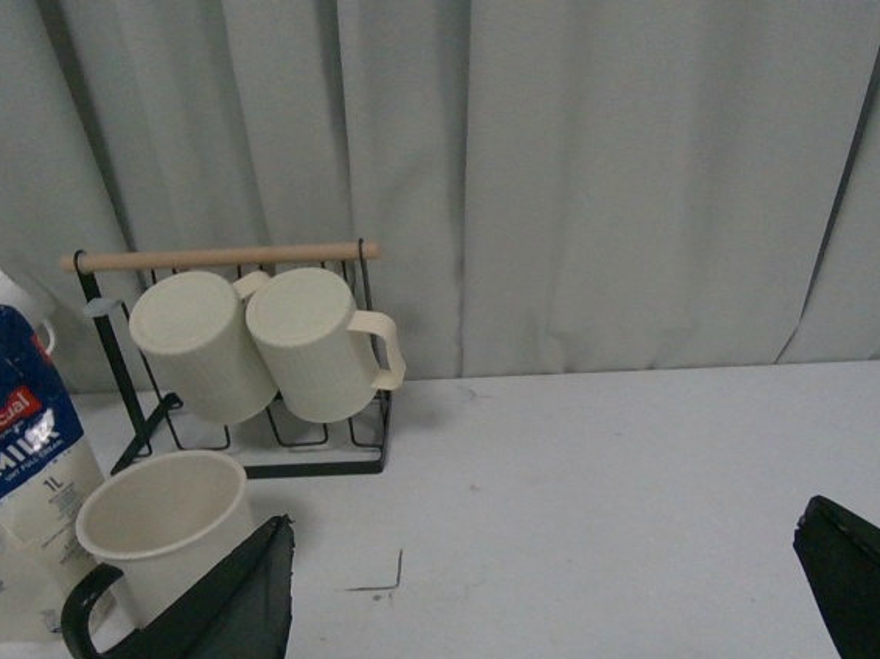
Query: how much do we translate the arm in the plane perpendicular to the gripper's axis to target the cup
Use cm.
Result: left: 21.4, then down: 21.9
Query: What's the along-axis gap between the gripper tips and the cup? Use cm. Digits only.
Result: 22.2
